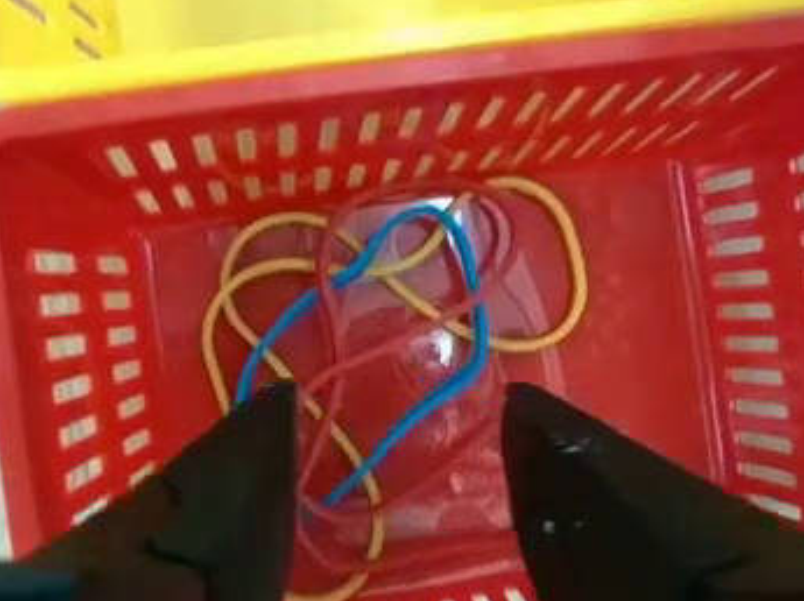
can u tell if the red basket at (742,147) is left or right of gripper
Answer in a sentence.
Relative to my fingers, the red basket at (742,147) is on my right.
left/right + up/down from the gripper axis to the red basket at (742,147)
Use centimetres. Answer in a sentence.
Move the gripper 7 centimetres to the right and 3 centimetres up.
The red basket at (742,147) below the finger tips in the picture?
No.
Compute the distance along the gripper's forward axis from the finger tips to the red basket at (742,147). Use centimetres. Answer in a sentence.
Ignoring sideways offset, the red basket at (742,147) is ahead of the fingertips along the gripper's pointing direction by 6 centimetres.
